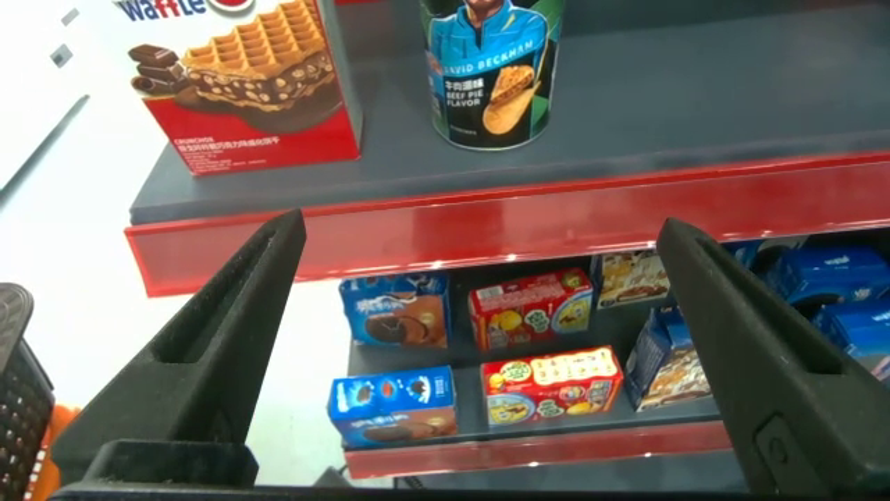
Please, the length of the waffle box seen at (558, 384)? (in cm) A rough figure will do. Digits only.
15
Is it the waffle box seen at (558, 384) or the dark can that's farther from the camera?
waffle box
